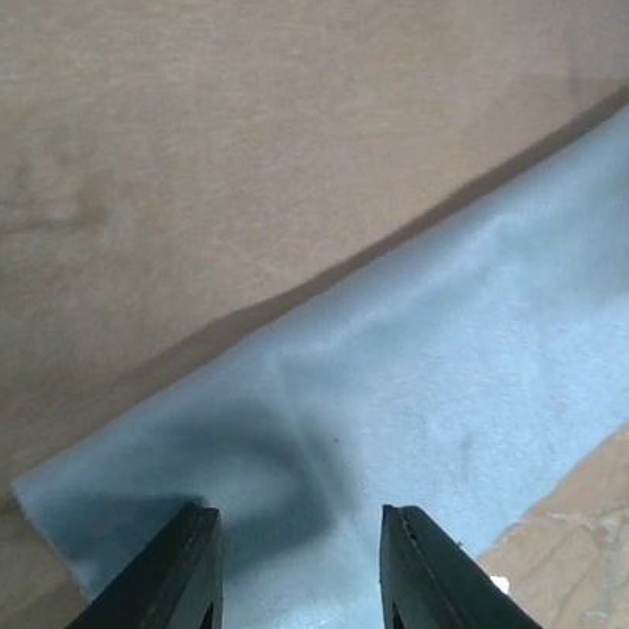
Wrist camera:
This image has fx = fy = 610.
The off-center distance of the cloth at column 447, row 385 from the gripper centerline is 28 millimetres to the right.
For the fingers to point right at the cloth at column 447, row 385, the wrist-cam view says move up.
